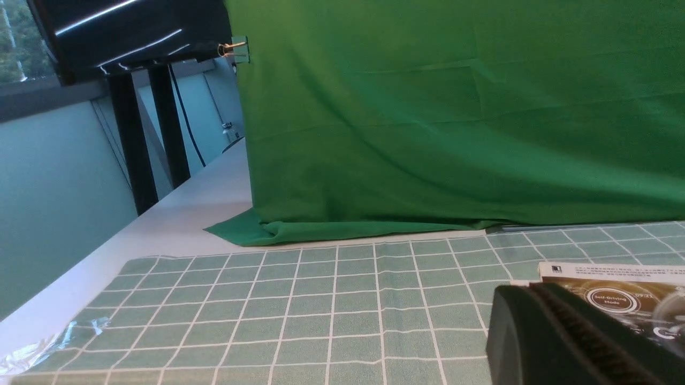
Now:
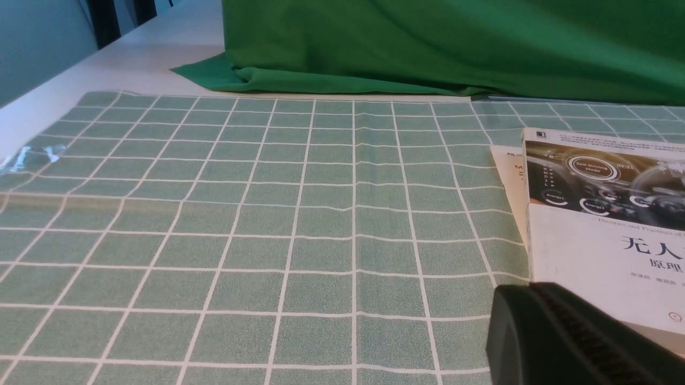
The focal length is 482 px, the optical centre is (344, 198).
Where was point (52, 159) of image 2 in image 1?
[97, 332]
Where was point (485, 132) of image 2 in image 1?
[504, 266]
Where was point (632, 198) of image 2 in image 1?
[656, 329]
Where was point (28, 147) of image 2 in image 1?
[74, 322]
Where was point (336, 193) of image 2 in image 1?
[365, 344]
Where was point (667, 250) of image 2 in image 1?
out of view
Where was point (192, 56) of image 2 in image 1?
[223, 213]
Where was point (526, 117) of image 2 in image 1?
[541, 246]
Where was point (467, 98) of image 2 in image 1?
[482, 231]
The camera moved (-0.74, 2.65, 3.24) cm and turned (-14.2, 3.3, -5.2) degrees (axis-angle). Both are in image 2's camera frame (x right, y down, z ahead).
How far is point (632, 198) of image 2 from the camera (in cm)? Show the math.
Same point in image 1: (656, 329)
Lens distortion: small
With the camera's turn undone = (656, 329) rotated by (14.2, -3.3, 5.2) degrees = (600, 229)
Parallax in x = 600 - 632 = -32 px
Pixels from centre = 600 - 344 = 256 px
Depth = (focal length * move right - pixels from centre * move ahead) / parallax = (482 * (-0.74) - 256 * 3.24) / (-32) = (-356.68 - 829.44) / (-32) = -1186.12 / (-32) = 37.1 cm
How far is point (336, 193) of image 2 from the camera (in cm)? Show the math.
Same point in image 1: (365, 344)
Lens distortion: small
With the camera's turn undone = (365, 344) rotated by (14.2, -3.3, 5.2) degrees = (329, 220)
Parallax in y = 220 - 193 = 27 px
Pixels from centre = 220 - 198 = 22 px
Depth = (focal length * move down - pixels from centre * move ahead) / parallax = (482 * 2.65 - 22 * 3.24) / 27 = (1277.3 - 71.28) / 27 = 1206.02 / 27 = 44.7 cm
